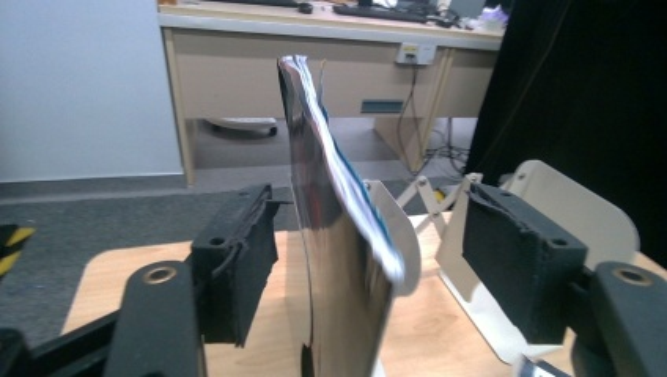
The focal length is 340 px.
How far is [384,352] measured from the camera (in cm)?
35.9

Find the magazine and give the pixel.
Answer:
[339, 259]

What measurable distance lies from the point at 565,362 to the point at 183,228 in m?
1.313

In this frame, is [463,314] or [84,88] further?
[84,88]

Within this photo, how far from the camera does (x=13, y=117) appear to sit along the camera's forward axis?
1227 millimetres

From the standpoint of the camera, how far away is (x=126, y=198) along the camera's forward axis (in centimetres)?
148.5

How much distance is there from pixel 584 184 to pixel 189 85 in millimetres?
1618

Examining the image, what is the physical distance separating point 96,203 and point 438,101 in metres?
1.629

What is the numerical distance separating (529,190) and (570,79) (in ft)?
4.031

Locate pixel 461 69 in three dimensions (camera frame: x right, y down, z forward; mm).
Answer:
(616, -575, 1644)

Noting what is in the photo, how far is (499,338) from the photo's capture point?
38.7cm

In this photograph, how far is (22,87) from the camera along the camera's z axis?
1179 mm

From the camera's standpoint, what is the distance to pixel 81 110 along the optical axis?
4.173 feet

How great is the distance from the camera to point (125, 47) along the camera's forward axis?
118.8 cm

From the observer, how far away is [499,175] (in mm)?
1591

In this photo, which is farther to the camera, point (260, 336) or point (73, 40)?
point (73, 40)

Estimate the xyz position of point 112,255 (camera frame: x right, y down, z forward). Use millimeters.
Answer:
(-276, 83, 422)

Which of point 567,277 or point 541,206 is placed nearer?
point 567,277
